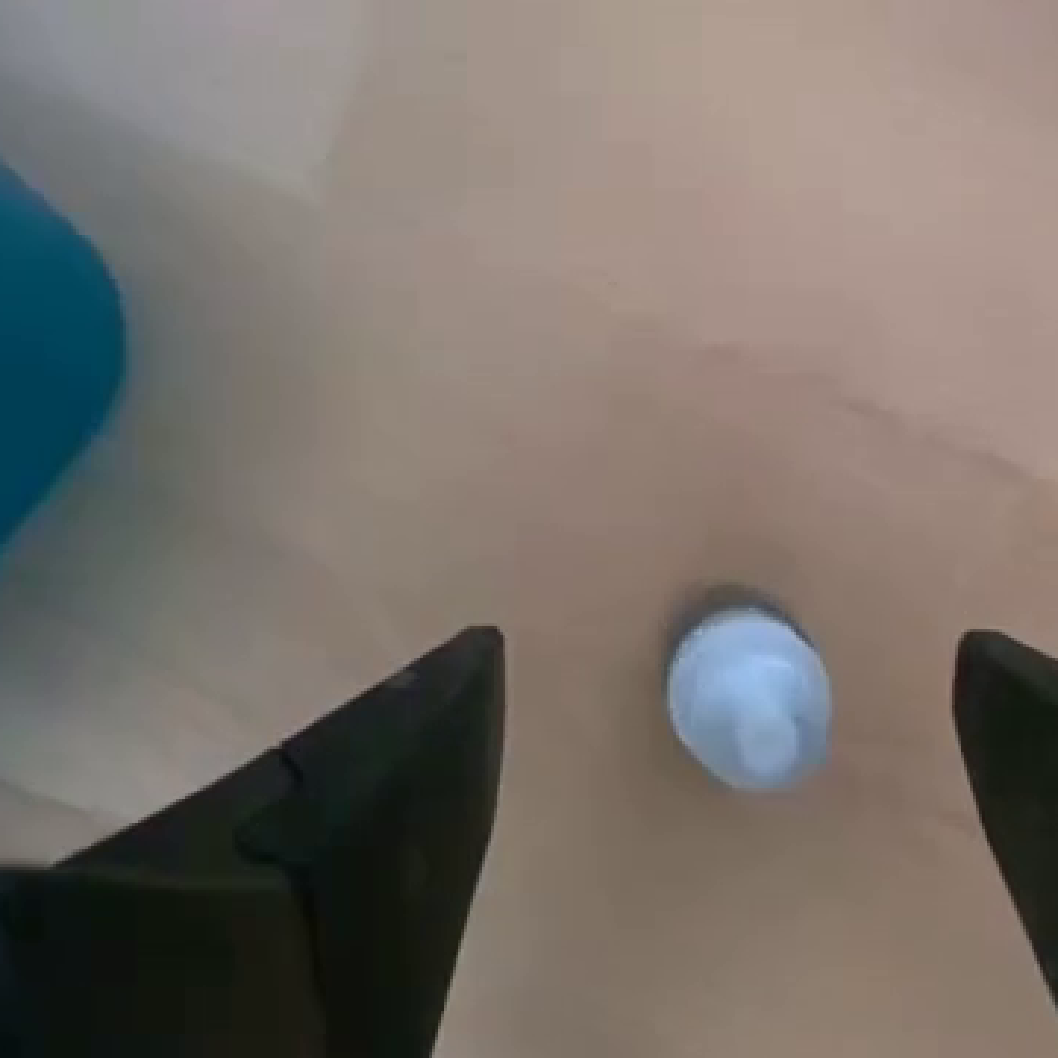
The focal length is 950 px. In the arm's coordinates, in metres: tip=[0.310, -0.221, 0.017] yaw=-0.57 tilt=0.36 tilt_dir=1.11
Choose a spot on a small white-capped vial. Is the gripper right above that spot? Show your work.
Small white-capped vial: at (747, 697)
Spot straight below the gripper: (747, 689)
Error right in the picture ≈ 0.001 m
Error up in the picture ≈ -0.001 m
Picture right, in the arm's axes = (cos(yaw), sin(yaw)) = (cos(-0.57), sin(-0.57)) = (0.842, -0.540)
Picture up, in the arm's axes = (-sin(yaw), cos(yaw)) = (0.540, 0.842)
Move = error right · picture right + error up · picture up = 0.001 · (0.842, -0.540) + (-0.001) · (0.540, 0.842) = (0.000, -0.001) m
Target = tip + move = (0.310, -0.221) + (0.000, -0.001) = (0.310, -0.222) m
Distance to move = √(0.000² + (-0.001)²) = 0.001 m
Lined up (within 0.02 m)? 0.001 < 0.02, so yes
